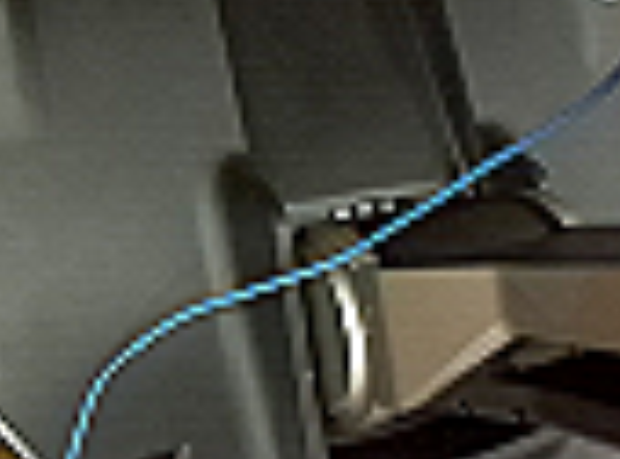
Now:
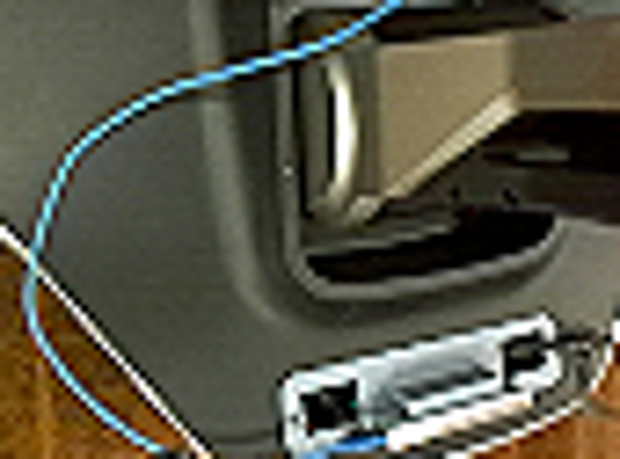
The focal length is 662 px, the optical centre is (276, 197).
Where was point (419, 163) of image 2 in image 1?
[428, 381]
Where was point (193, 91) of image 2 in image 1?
[205, 315]
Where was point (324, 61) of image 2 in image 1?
[331, 280]
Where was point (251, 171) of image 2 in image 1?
[269, 380]
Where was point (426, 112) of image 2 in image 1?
[428, 332]
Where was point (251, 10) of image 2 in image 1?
[257, 230]
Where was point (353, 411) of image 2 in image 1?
out of view
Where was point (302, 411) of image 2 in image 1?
out of view
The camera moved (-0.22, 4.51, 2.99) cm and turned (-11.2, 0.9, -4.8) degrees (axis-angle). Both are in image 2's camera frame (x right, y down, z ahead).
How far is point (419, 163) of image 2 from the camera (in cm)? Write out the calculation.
Same point in image 1: (428, 381)
Lens distortion: small
Without the rotation = (428, 381) rotated by (11.2, -0.9, 4.8) degrees = (402, 258)
Disparity in y = 258 - 163 = 95 px
Pixels from centre = 258 - 197 = 61 px
Depth = (focal length * move down - pixels from centre * move ahead) / disparity = (662 * 4.51 - 61 * 2.99) / 95 = (2985.62 - 182.39) / 95 = 2803.23 / 95 = 29.5 cm
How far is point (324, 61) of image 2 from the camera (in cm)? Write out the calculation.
Same point in image 1: (331, 280)
Lens distortion: small
Without the rotation = (331, 280) rotated by (11.2, -0.9, 4.8) degrees = (319, 154)
Disparity in y = 154 - 61 = 93 px
Pixels from centre = 154 - 197 = -43 px
Depth = (focal length * move down - pixels from centre * move ahead) / disparity = (662 * 4.51 - (-43) * 2.99) / 93 = (2985.62 - (-128.57)) / 93 = 3114.19 / 93 = 33.5 cm
